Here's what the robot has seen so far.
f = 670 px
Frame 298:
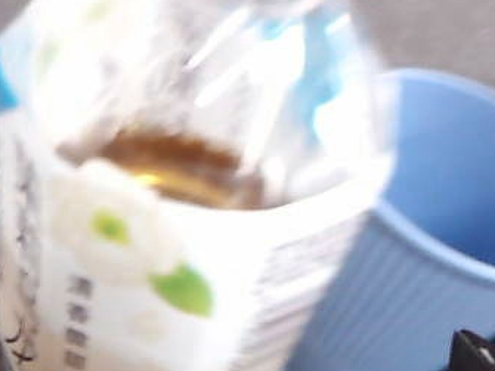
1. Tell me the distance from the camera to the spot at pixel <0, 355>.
Looks like 24.6 cm.
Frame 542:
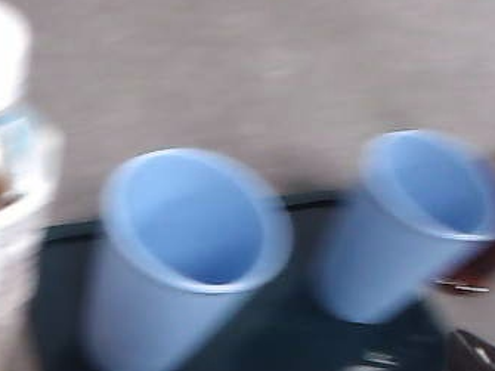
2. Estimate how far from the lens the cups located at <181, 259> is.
The camera is 36.4 cm from the cups located at <181, 259>.
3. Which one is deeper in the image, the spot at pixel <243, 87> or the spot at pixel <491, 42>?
The more distant is the spot at pixel <491, 42>.
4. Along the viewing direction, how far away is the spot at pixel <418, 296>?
That's 48.8 cm.
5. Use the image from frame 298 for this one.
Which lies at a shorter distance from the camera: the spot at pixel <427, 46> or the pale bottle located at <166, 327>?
It's the pale bottle located at <166, 327>.
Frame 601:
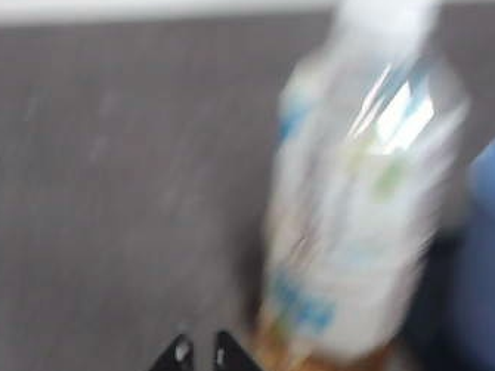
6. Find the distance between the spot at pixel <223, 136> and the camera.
It's about 53.9 cm away.
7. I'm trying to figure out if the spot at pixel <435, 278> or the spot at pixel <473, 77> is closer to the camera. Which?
I'd say the spot at pixel <435, 278>.
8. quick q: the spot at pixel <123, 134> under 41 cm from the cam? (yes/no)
no
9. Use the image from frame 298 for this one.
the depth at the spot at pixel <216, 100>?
That's 9.0 cm.
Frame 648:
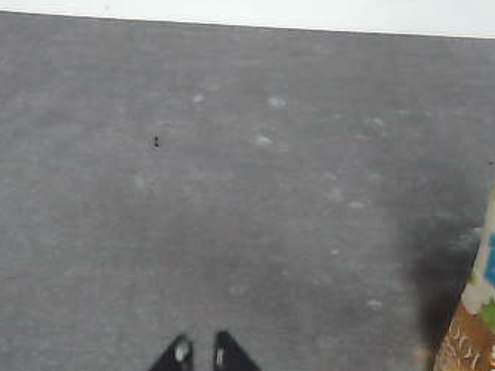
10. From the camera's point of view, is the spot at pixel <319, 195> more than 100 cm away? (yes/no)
no
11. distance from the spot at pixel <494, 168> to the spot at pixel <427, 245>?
approx 12.4 cm
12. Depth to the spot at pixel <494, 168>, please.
It's roughly 48.4 cm from the lens.
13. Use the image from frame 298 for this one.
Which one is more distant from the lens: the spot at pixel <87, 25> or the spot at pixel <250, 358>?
It would be the spot at pixel <250, 358>.
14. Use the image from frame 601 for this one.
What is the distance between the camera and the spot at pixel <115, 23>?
I'd estimate 70.3 cm.
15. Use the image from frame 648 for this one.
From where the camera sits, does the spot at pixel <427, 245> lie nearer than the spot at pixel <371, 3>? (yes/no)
yes
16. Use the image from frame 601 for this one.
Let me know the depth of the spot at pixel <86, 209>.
Estimated at 45.1 cm.
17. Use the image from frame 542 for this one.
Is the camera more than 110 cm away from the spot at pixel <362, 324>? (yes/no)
no
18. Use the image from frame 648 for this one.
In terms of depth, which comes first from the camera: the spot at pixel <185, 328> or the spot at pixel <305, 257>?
Should be the spot at pixel <185, 328>.
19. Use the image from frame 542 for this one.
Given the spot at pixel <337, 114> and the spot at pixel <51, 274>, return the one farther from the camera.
The spot at pixel <337, 114> is deeper.
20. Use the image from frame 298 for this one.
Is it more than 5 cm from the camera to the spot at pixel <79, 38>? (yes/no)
yes
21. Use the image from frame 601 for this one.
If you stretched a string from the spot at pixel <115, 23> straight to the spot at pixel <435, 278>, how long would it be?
That's roughly 44.4 cm.
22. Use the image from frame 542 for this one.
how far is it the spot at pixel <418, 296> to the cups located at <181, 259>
20.5 cm or so.
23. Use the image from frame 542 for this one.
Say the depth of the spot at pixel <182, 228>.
Approximately 35.6 cm.
